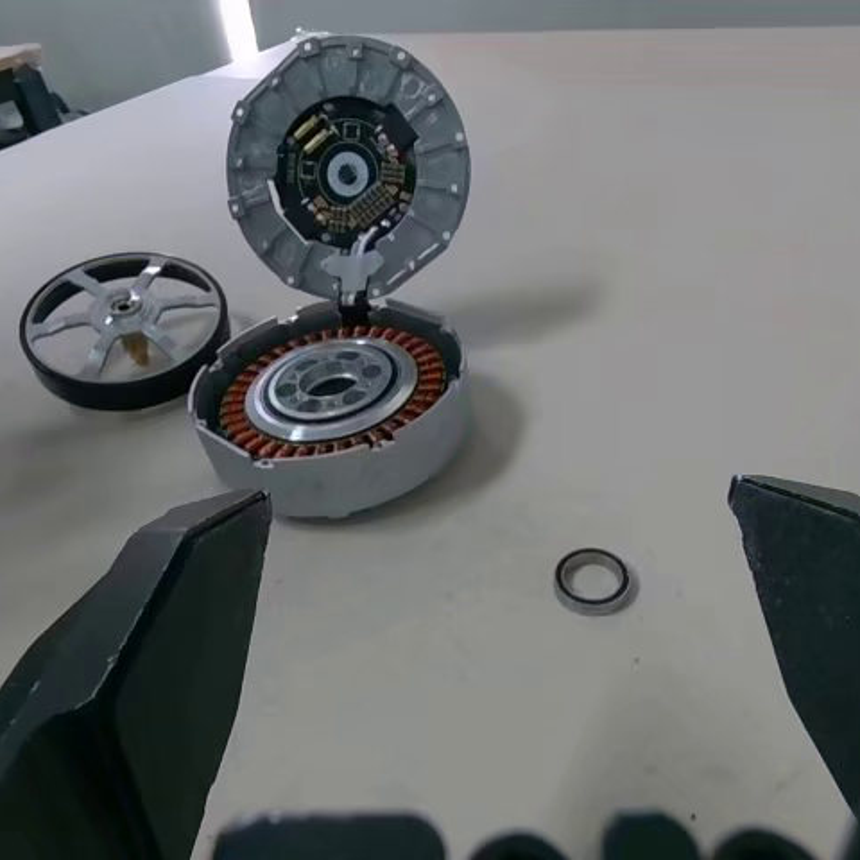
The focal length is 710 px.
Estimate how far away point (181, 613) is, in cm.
7.1
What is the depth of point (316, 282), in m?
0.265
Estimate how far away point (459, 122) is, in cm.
24.8
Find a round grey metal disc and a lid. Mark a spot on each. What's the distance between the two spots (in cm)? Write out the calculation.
Round grey metal disc: pixel (330, 67), depth ~ 24.0 cm
Lid: pixel (346, 160), depth ~ 25.2 cm
Difference across the image ~ 2.8 cm
Depth difference = 25.2 - 24.0 = 1.2 cm
Distance = sqrt(difference across the image**2 + depth difference**2) = sqrt(2.8**2 + 1.2**2) = 3.0 cm
